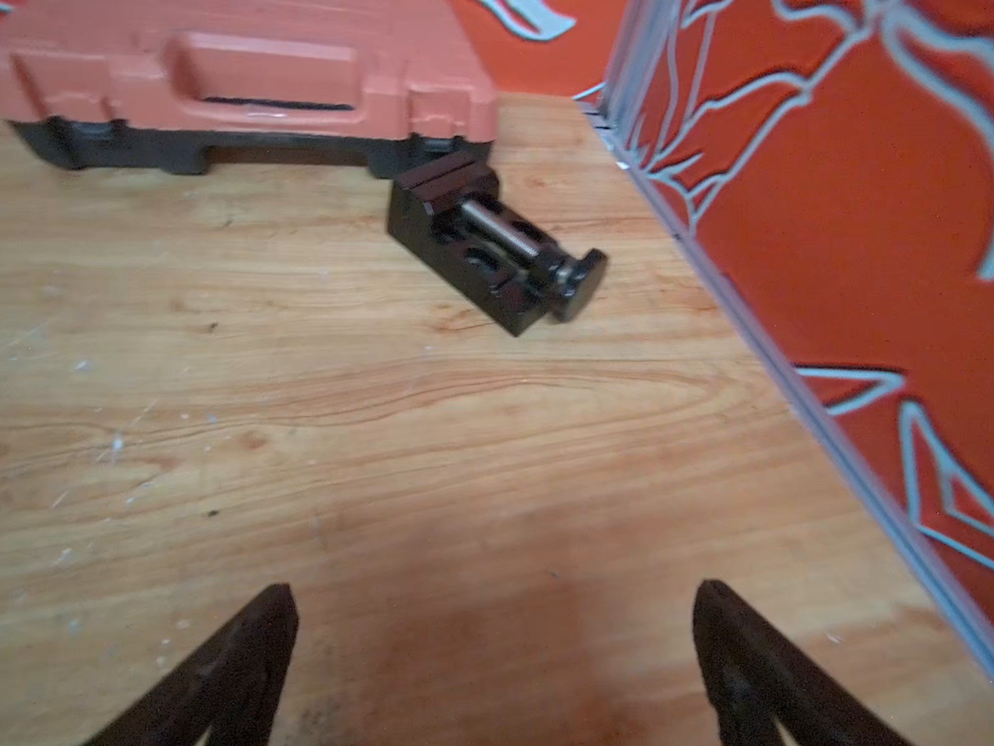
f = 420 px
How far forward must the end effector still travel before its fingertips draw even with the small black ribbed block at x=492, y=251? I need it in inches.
7.1 inches

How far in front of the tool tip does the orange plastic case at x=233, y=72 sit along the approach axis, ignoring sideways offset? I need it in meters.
0.251 meters

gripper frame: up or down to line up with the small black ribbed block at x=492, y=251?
up

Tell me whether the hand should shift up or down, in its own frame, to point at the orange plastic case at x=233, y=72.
up

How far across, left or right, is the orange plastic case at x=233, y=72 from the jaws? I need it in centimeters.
16.9 centimeters left

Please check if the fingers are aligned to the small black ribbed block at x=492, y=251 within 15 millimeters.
no

